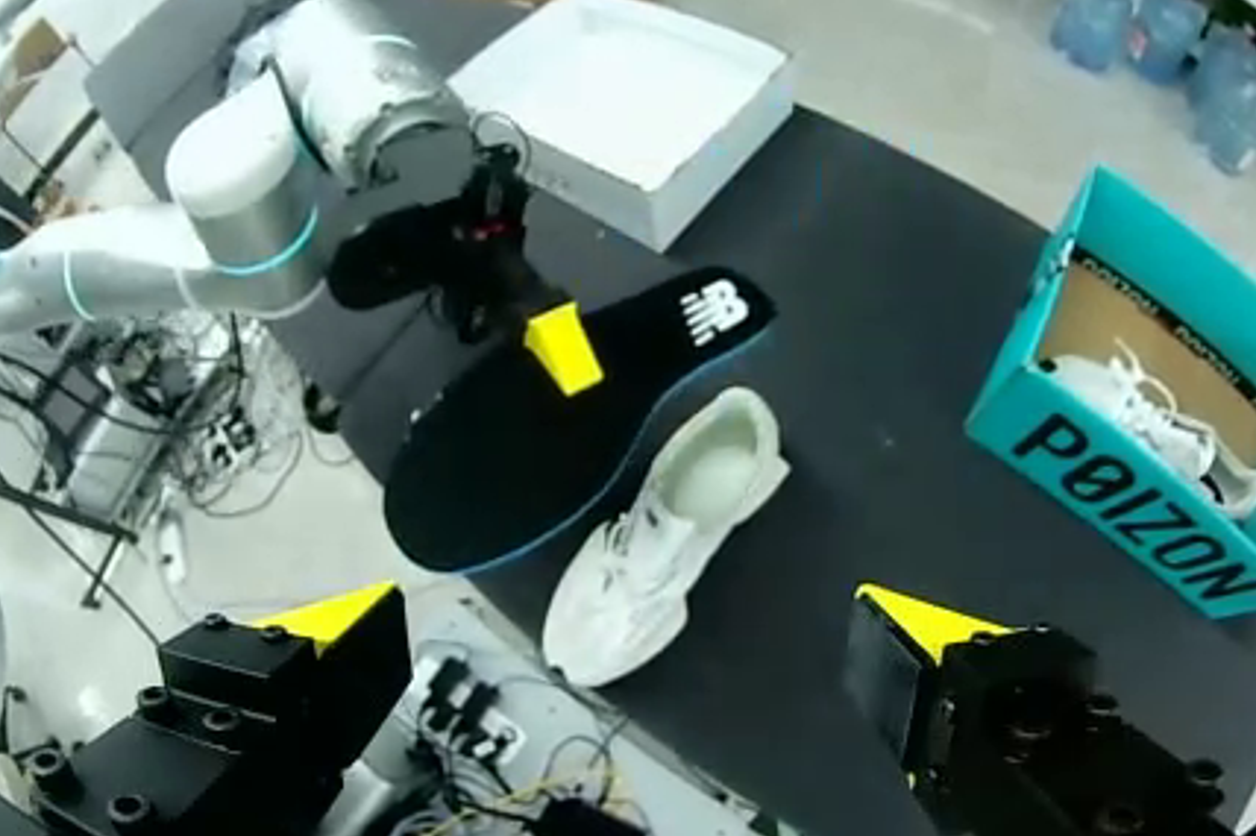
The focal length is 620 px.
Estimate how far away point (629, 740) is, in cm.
105.5
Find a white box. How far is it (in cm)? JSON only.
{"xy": [644, 104], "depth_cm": 80.0}
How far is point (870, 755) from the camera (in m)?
0.454
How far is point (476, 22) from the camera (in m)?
0.987
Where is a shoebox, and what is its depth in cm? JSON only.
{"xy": [1128, 274], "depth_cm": 54.9}
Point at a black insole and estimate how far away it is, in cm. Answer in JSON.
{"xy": [506, 462], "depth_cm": 26.7}
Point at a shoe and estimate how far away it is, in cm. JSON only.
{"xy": [617, 608], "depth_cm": 45.9}
